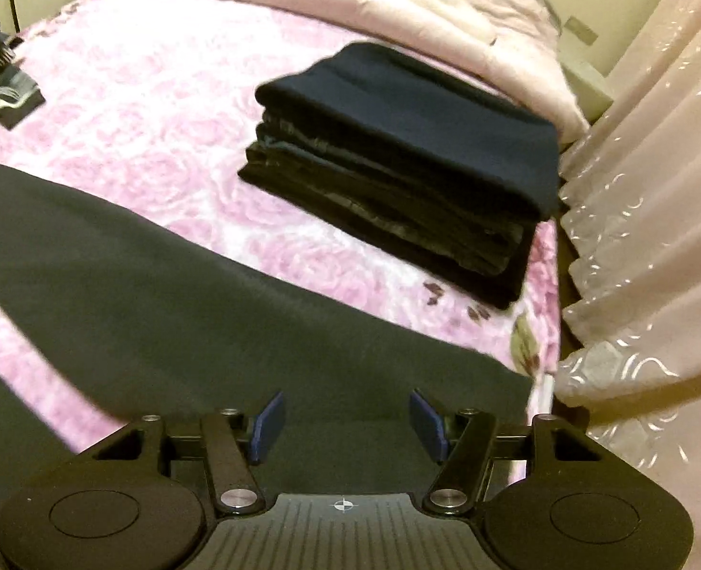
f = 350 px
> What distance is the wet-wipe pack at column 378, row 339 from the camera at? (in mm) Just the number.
not visible
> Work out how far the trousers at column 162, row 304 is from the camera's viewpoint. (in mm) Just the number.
294
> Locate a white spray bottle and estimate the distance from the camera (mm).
no white spray bottle in view
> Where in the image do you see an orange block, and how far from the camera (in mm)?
can't see any orange block
